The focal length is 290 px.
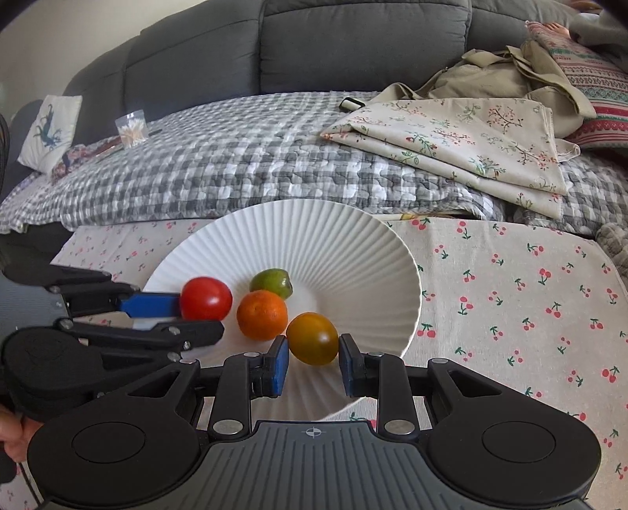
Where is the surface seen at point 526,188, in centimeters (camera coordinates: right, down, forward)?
(23.6, -9.3, 25.6)

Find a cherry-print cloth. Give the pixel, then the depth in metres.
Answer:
(529,297), 0.197 metres

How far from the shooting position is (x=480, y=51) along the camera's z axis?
0.43 metres

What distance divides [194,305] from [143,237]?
23.9 centimetres

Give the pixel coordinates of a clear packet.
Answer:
(131,128)

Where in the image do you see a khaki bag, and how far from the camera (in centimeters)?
(494,79), 37.1 centimeters

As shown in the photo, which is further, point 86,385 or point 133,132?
point 133,132

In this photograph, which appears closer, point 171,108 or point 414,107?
point 414,107

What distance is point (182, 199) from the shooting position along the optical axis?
35.3 centimetres

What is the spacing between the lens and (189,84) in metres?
0.73

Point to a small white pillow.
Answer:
(51, 130)

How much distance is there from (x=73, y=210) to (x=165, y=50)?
0.71 meters

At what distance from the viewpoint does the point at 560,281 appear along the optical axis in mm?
193

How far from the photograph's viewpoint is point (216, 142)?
392 mm

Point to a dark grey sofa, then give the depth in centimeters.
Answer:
(353, 42), 56.2 centimeters

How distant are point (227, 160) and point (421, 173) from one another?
244mm

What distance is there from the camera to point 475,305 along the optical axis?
209 mm

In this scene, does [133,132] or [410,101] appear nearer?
[410,101]

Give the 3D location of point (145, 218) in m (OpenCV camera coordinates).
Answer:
(-0.247, -0.077, 0.370)

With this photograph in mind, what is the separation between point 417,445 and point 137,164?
0.52m

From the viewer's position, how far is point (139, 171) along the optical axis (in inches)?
15.38

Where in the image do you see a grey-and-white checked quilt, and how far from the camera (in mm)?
[243,168], 345 mm

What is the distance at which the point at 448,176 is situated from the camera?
0.932ft
